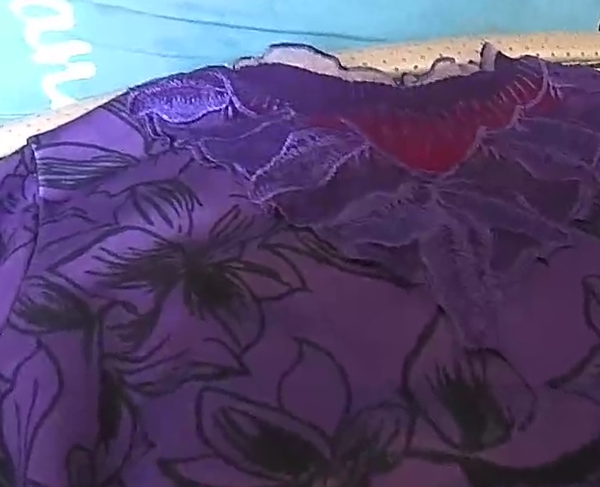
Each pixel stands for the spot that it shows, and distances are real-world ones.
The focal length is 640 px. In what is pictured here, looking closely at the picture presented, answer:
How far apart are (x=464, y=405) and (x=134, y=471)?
11.3 cm

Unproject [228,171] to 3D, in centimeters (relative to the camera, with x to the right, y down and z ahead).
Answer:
(-3.3, -3.5, 30.3)

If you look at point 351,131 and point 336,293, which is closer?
point 336,293

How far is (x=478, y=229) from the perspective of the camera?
273 mm

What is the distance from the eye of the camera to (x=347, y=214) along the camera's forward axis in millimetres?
282

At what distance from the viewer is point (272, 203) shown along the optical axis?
0.287 m

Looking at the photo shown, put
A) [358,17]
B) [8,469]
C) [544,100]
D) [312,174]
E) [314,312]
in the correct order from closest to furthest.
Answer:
[8,469] < [314,312] < [312,174] < [544,100] < [358,17]

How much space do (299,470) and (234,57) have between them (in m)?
0.305

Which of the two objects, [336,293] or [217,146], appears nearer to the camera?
[336,293]

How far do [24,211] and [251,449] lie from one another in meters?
0.174

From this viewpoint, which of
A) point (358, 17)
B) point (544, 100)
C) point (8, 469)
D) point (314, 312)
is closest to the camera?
point (8, 469)

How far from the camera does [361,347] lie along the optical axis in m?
0.230

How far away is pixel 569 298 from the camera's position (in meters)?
0.240

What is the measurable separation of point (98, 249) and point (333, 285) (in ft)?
0.331

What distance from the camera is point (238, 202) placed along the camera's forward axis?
288mm

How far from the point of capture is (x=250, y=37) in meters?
0.415

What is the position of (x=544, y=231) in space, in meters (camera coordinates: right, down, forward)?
(0.108, -0.009, 0.270)

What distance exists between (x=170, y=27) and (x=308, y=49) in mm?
107

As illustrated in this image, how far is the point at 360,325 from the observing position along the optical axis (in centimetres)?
23.7

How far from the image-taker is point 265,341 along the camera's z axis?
0.231 m

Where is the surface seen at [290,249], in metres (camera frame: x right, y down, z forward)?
(-0.004, 0.002, 0.268)

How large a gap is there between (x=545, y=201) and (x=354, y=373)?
13.4 cm

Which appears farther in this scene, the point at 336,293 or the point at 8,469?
the point at 336,293
